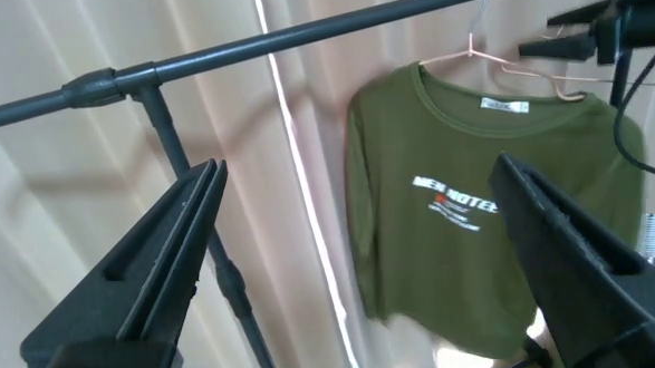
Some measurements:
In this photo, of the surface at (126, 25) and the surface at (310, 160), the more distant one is the surface at (310, 160).
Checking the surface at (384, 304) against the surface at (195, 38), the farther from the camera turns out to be the surface at (384, 304).
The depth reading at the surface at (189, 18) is 490 mm.
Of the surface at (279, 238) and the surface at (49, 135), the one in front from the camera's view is the surface at (49, 135).
